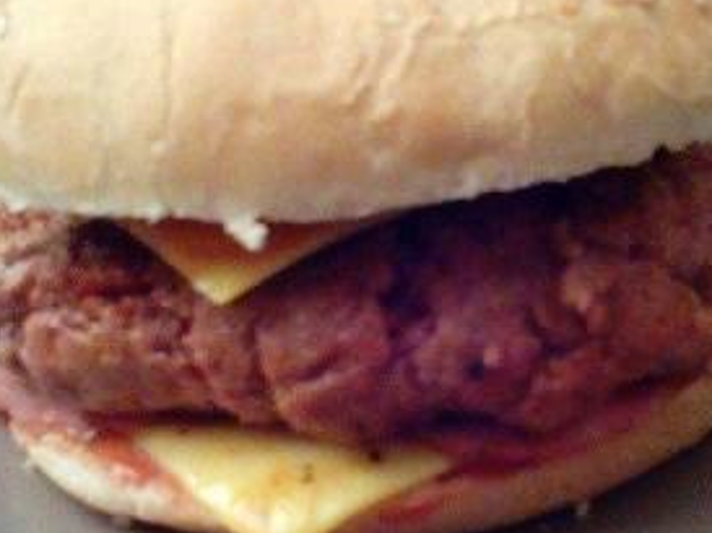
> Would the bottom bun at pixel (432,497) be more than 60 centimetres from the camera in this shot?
no
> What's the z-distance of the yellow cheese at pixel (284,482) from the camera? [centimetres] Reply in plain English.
Somewhere near 32.6 centimetres.
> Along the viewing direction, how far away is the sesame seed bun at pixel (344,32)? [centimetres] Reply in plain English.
It's 31.2 centimetres away.
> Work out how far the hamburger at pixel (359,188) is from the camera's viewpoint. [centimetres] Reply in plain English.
It's 31.0 centimetres away.
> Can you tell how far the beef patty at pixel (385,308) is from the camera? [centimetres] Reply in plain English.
Around 32.3 centimetres.
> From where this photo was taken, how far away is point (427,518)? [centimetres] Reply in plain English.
Roughly 32.8 centimetres.
